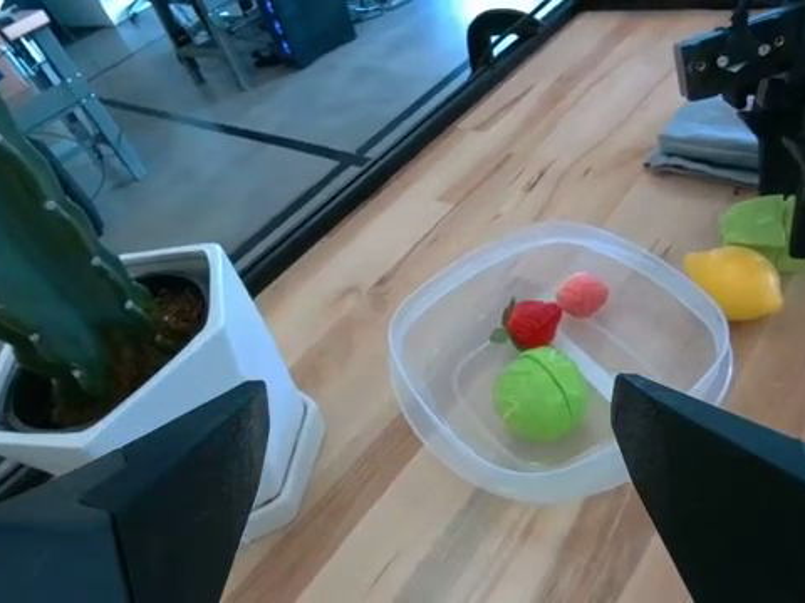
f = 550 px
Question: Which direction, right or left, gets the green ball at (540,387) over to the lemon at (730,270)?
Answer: right

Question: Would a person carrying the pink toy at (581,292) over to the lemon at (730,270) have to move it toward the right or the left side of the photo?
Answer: right

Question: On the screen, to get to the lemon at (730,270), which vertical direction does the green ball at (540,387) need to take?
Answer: up

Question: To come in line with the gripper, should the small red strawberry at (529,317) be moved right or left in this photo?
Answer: left

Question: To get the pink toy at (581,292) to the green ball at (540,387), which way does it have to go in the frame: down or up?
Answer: down

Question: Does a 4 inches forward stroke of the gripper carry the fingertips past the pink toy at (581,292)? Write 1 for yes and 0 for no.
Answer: 0

